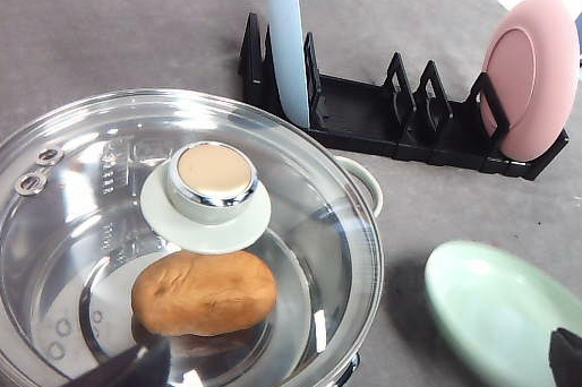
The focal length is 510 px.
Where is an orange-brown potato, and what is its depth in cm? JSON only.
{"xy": [188, 294], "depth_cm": 33.9}
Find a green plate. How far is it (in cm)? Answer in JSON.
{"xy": [497, 307], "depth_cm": 51.9}
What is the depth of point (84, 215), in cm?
35.3
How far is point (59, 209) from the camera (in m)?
0.330
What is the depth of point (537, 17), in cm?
58.5
